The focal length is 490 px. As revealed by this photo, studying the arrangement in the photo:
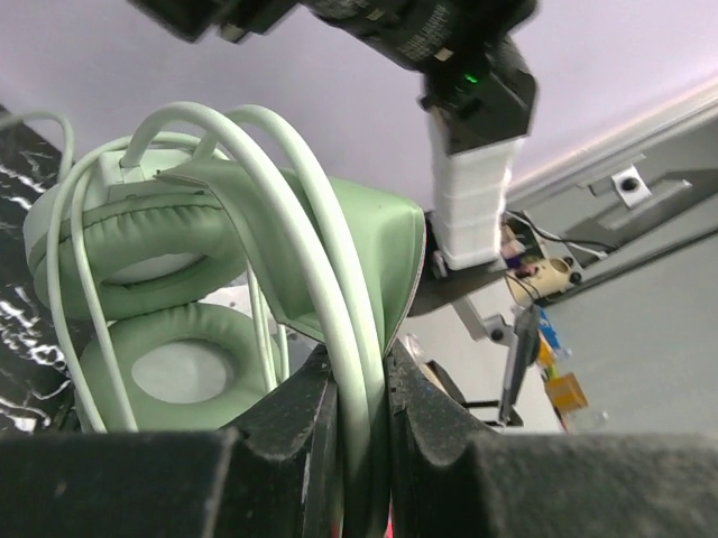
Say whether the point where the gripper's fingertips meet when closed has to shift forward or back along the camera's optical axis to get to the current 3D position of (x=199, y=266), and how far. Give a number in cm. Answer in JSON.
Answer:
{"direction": "forward", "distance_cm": 6.8}

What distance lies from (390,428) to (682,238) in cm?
333.3

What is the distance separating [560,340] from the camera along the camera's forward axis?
9.063 ft

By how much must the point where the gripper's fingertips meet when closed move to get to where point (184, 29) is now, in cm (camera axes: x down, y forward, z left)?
(-11.5, 4.6, 7.1)

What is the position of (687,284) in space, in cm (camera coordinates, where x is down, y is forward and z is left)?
(8.5, 262.8, -183.0)

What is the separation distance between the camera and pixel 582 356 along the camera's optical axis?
264.2 centimetres

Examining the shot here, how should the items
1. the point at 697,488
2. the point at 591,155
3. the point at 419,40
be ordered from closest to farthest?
1. the point at 697,488
2. the point at 419,40
3. the point at 591,155

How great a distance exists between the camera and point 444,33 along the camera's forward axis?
0.254 m

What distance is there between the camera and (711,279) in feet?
8.454

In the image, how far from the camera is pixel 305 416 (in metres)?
0.080

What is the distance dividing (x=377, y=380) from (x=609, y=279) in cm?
315.1

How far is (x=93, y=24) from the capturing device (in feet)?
1.906

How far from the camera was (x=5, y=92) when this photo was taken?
60.8 centimetres

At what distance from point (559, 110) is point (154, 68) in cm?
55.4

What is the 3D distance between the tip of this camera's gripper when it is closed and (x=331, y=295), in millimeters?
50

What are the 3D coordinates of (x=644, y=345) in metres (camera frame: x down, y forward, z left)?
(0.411, 2.530, -1.529)

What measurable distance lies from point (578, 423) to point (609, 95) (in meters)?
2.150

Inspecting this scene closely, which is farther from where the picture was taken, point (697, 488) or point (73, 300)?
point (73, 300)

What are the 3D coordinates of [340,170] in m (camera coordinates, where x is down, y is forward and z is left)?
(-0.151, 0.749, 0.028)

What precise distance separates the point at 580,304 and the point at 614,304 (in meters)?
0.184

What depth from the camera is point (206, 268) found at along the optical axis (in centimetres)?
21.8

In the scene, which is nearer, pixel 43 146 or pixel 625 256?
pixel 43 146

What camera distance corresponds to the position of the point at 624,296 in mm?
2758

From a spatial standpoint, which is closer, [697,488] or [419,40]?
[697,488]

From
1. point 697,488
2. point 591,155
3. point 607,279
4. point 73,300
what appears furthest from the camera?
point 607,279

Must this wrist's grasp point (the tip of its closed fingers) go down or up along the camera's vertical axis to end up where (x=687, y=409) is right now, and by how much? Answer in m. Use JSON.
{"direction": "down", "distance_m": 0.656}
